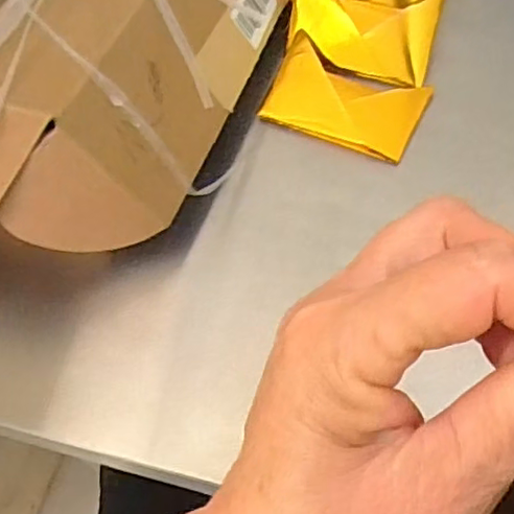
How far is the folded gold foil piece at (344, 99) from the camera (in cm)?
43.9
